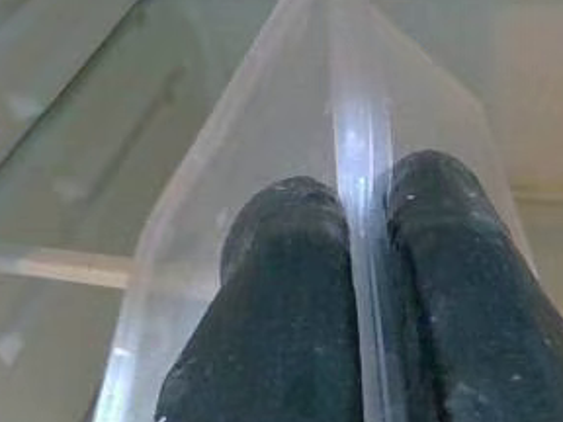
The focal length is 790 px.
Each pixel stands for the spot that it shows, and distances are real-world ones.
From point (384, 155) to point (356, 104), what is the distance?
0.038 feet

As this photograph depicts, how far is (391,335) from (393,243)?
1.2 centimetres

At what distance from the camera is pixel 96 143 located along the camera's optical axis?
1.514 ft

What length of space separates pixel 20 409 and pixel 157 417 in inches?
15.79

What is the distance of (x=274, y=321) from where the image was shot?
65mm

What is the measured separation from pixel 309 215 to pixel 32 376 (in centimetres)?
39.6

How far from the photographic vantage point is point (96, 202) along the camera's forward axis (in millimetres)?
467

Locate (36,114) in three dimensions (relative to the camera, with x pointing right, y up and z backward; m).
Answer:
(-0.127, 0.051, -0.415)

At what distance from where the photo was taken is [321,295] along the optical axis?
0.223 feet

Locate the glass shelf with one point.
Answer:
[503,112]

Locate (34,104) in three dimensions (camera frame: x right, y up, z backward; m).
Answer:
(-0.128, 0.056, -0.413)

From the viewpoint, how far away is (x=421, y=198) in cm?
8.2

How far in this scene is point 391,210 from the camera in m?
0.09

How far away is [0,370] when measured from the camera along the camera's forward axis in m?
0.42

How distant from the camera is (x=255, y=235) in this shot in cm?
7.7
